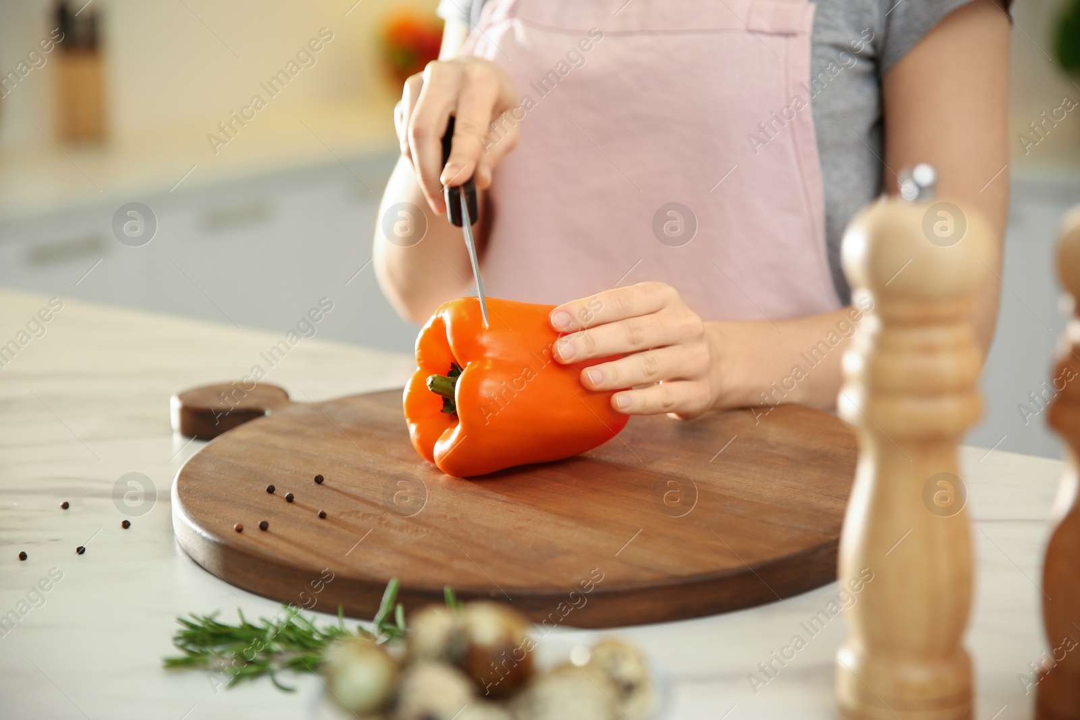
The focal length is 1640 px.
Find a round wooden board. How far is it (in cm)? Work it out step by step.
Pixel: (518, 520)
Opposite edges: (173, 504), (842, 515)
Span in the image = √((842 − 173)² + (515 − 504)²) = 669 px
Actual span ≈ 28.6 cm
Distance from the camera = focal length × actual span / span in the image = 1640 × 28.6 / 669 = 70.1 cm
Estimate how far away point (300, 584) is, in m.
0.652
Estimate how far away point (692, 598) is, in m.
0.640
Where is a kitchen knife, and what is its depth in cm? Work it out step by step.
Pixel: (464, 215)
Opposite edges: (451, 115), (486, 327)
Span in the image = √((486 − 451)² + (327 − 115)²) = 215 px
Actual span ≈ 10.5 cm
Distance from the camera = focal length × actual span / span in the image = 1640 × 10.5 / 215 = 80.1 cm
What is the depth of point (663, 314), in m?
0.804
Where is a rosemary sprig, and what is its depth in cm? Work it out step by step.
Pixel: (275, 640)
Opposite edges: (165, 660), (451, 593)
Span in the image = √((451 − 165)² + (660 − 593)²) = 294 px
Actual span ≈ 10.8 cm
Distance from the camera = focal length × actual span / span in the image = 1640 × 10.8 / 294 = 60.2 cm
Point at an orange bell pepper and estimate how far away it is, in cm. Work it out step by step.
Pixel: (499, 391)
Opposite edges: (417, 365), (620, 430)
Span in the image = √((620 − 417)² + (430 − 365)²) = 213 px
Actual span ≈ 10.1 cm
Distance from the camera = focal length × actual span / span in the image = 1640 × 10.1 / 213 = 77.8 cm
